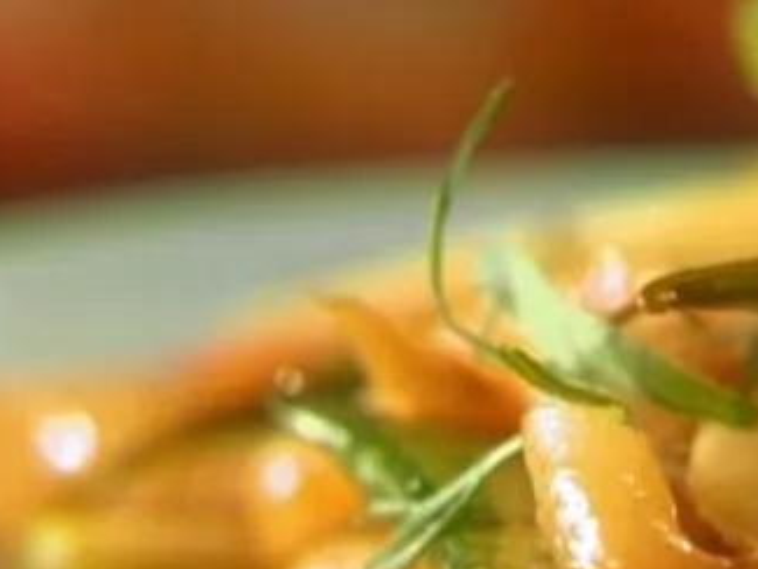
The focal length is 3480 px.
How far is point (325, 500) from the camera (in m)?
0.290
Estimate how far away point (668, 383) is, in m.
0.225
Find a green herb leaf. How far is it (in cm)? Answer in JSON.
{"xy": [563, 322], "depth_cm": 22.6}
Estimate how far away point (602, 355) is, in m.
0.225
